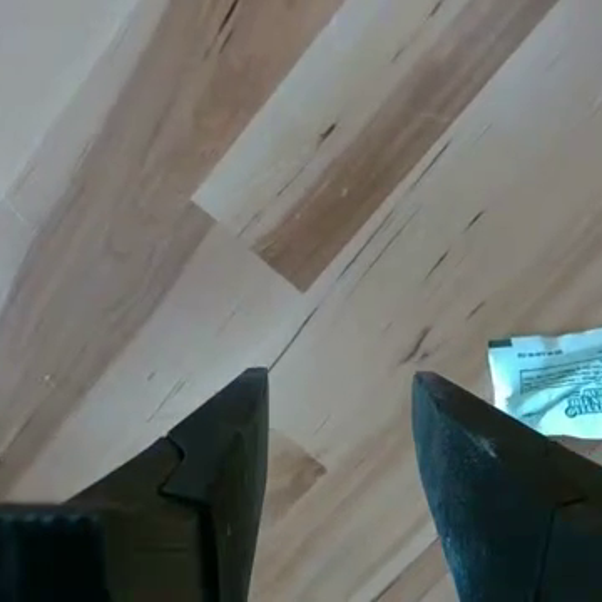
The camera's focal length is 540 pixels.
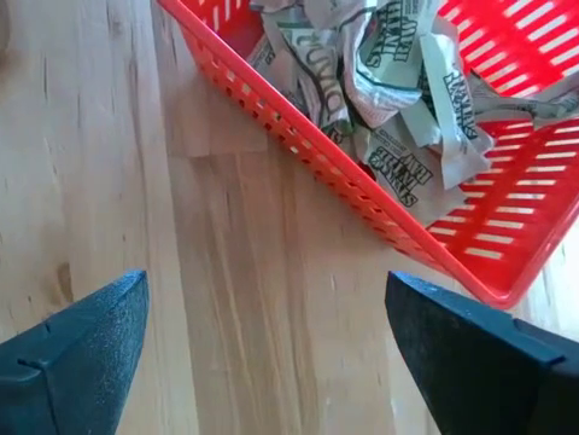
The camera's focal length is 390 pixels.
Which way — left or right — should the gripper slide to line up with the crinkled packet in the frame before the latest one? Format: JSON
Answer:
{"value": "right"}
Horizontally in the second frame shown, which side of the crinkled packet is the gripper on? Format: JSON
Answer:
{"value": "left"}
